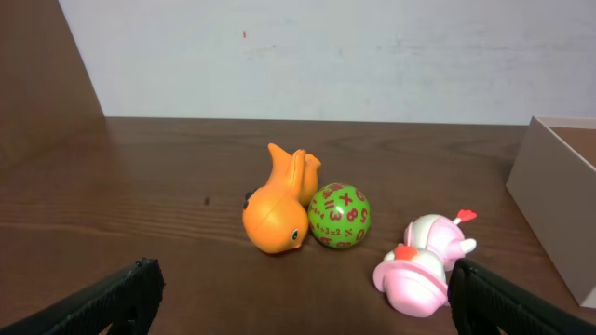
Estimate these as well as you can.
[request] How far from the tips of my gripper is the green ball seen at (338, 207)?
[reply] 204 millimetres, roughly.
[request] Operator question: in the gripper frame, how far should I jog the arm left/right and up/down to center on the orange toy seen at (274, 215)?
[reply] In the gripper's frame, pointing the fingers straight at the orange toy seen at (274, 215) calls for a shift of 25 millimetres to the left and 99 millimetres down.
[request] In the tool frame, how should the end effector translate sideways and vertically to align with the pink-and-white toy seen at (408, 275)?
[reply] You'd move 88 millimetres to the right and 114 millimetres down.
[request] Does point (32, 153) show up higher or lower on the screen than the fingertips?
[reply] Point (32, 153) is higher in the photo.
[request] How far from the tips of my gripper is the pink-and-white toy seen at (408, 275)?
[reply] 182 millimetres, roughly.
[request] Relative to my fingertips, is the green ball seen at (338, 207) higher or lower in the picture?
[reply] In the picture, the green ball seen at (338, 207) appears higher than the fingertips.
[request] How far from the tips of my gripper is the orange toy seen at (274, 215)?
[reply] 201 millimetres, roughly.
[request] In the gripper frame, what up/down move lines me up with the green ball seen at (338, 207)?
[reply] The up/down move of the end effector in its own frame that lines it up with the green ball seen at (338, 207) is 93 millimetres down.
